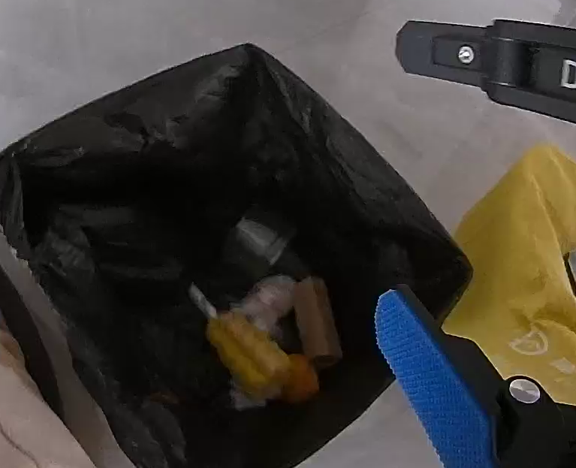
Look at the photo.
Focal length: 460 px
Query: the spot at pixel [197, 67] further than 630 mm from cam
True or false?
Result: false
Query: the spot at pixel [7, 60] further than 1000 mm from cam
True or false?
Result: false
Query: the spot at pixel [506, 195] further than 600 mm from cam
True or false?
Result: false
Query: the spot at pixel [28, 463] further than 100 mm from cam
True or false?
Result: true
